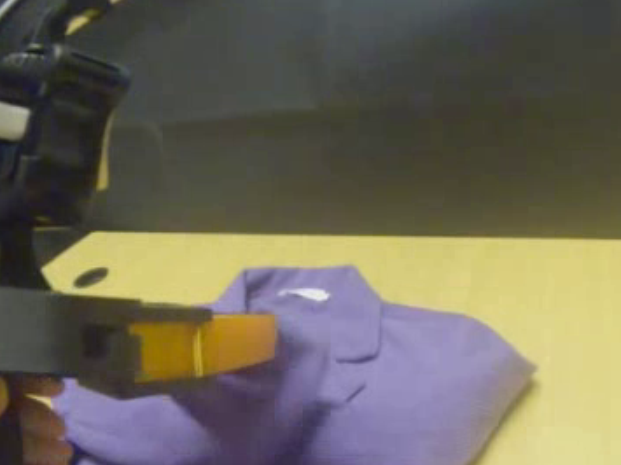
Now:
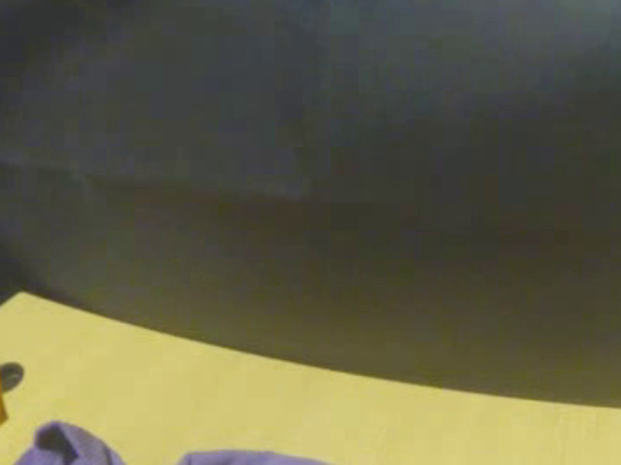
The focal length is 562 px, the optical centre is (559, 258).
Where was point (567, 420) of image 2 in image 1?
[499, 247]
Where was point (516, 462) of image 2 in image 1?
[462, 268]
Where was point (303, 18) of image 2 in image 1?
[311, 3]
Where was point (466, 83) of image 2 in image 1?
[409, 29]
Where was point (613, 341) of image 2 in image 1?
[522, 185]
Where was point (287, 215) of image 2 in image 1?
[307, 126]
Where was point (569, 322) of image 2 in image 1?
[491, 174]
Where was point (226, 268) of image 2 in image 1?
[265, 171]
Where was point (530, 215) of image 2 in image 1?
[455, 103]
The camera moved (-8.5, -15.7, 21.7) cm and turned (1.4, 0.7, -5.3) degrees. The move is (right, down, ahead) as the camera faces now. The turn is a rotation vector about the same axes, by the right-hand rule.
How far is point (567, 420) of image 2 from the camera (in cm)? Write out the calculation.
In image 1: (499, 247)
Lens distortion: too large to triangulate
Estimated depth ≈ 44.5 cm
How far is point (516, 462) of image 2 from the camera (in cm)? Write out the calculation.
In image 1: (462, 268)
Lens distortion: too large to triangulate
Estimated depth ≈ 39.7 cm
